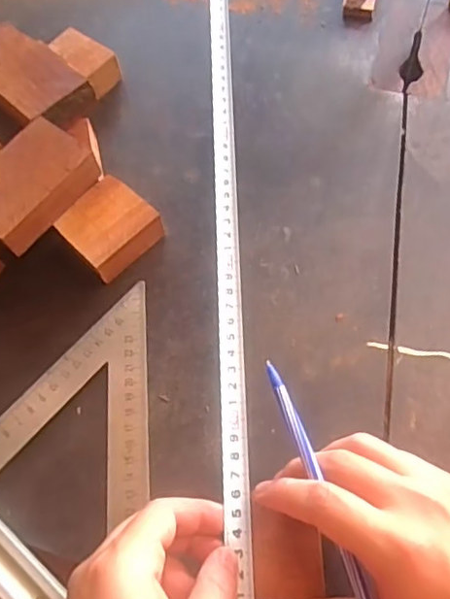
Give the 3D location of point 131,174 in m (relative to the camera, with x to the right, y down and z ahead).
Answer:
(-0.074, -0.099, 0.458)

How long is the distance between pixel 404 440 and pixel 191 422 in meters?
0.132

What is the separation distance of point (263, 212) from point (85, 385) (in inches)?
7.05

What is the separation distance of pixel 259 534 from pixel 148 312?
16.5cm

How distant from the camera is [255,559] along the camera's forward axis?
31.6cm

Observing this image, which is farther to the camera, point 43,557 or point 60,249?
point 60,249

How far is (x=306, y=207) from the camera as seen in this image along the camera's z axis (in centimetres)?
43.5

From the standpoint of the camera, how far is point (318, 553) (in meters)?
0.315

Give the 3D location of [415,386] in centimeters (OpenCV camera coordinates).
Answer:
(12.2, 5.6, 37.4)

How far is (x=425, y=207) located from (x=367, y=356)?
127mm

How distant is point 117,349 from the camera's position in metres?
0.397

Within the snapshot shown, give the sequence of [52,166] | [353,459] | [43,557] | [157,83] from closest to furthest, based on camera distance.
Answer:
1. [353,459]
2. [43,557]
3. [52,166]
4. [157,83]

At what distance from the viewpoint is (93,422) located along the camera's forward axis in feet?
1.243

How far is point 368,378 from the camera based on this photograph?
379 millimetres

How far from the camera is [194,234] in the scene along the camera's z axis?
0.430 meters

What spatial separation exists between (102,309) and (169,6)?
0.311 meters

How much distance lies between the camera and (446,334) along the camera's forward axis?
0.388 m

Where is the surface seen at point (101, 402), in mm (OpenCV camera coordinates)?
(-80, 67, 383)

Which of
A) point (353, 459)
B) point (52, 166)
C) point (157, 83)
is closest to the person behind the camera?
point (353, 459)

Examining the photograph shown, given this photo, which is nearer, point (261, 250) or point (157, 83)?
point (261, 250)

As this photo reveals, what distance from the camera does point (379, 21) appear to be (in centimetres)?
50.9

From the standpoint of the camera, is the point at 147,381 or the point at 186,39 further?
the point at 186,39

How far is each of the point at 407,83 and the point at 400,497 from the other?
1.150 ft
